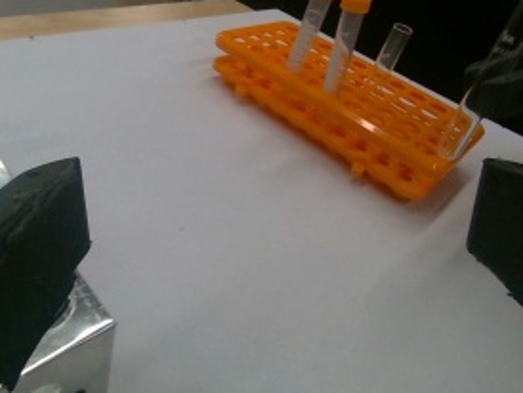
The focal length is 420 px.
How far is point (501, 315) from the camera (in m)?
0.269
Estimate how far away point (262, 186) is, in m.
0.318
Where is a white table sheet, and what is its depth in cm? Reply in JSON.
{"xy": [287, 285], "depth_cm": 25.1}
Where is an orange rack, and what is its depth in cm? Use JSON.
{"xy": [382, 123], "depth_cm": 34.0}
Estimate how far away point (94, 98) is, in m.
0.360
